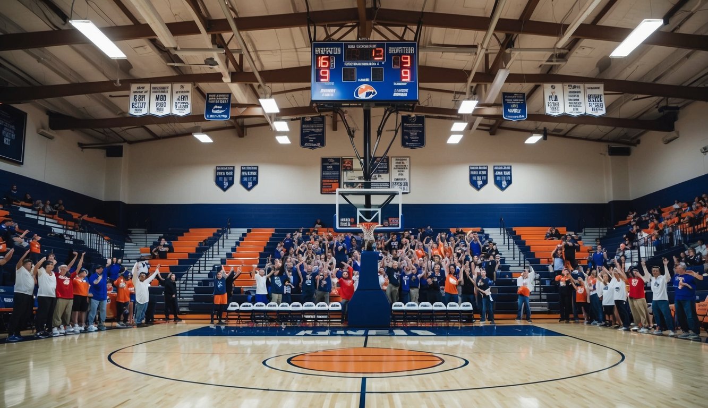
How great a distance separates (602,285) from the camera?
590 inches

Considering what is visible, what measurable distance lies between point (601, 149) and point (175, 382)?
24.9 metres

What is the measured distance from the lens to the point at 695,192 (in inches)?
805

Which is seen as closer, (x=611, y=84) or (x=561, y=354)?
(x=561, y=354)

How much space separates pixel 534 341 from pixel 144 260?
14.8 meters

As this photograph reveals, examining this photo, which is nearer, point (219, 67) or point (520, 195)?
point (219, 67)

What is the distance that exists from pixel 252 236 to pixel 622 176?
60.8ft

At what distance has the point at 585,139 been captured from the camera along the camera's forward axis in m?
26.1

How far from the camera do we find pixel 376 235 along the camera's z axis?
22547 mm

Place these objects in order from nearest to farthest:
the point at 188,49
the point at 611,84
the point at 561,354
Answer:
the point at 561,354 < the point at 188,49 < the point at 611,84

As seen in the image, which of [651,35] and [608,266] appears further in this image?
[608,266]

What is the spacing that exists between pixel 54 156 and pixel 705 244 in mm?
24756

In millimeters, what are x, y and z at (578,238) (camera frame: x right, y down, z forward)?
(9802, 1495, 22469)

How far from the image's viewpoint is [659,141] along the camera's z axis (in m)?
23.1

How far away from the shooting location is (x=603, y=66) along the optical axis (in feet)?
59.4

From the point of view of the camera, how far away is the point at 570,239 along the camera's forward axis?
19.6 meters

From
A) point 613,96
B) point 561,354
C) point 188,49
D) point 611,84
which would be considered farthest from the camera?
point 613,96

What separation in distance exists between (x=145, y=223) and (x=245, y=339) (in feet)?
53.9

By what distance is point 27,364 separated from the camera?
7879 millimetres

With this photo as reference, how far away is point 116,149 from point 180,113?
1225 centimetres

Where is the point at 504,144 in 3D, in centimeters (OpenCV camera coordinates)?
(765, -303, 2612)

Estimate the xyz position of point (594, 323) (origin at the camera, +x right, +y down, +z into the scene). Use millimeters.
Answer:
(7291, 3621, 15641)

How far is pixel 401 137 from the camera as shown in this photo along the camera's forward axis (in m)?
25.0
